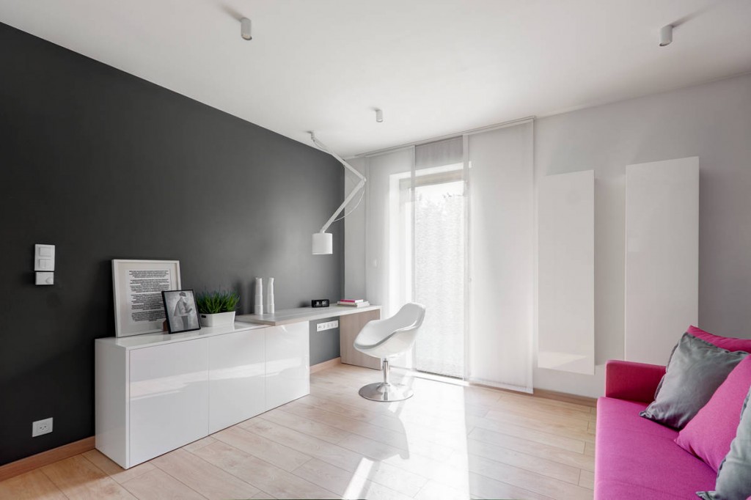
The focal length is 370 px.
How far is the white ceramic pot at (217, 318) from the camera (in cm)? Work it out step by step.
Edge pixels: (200, 321), (235, 318)
True size ≈ 27.1 cm
Apparent size = √((235 − 200)² + (321 − 318)²) = 35 px
Distance from the camera = focal length × true size / apparent size = 370 × 27.1 / 35 = 286.5 cm
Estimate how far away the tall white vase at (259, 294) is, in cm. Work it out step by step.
Edge pixels: (258, 277), (258, 315)
True size ≈ 35.2 cm
Apparent size = 315 − 277 = 38 px
Distance from the camera = focal length × true size / apparent size = 370 × 35.2 / 38 = 342.7 cm
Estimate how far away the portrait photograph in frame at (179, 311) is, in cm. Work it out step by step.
Edge pixels: (178, 289), (184, 332)
True size ≈ 31.1 cm
Apparent size = √((184 − 178)² + (332 − 289)²) = 43 px
Distance from the camera = focal length × true size / apparent size = 370 × 31.1 / 43 = 267.6 cm
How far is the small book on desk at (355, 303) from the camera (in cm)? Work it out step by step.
Edge pixels: (336, 303), (369, 304)
True size ≈ 36.4 cm
Apparent size = √((369 − 336)² + (304 − 303)²) = 33 px
Distance from the camera = focal length × true size / apparent size = 370 × 36.4 / 33 = 408.1 cm
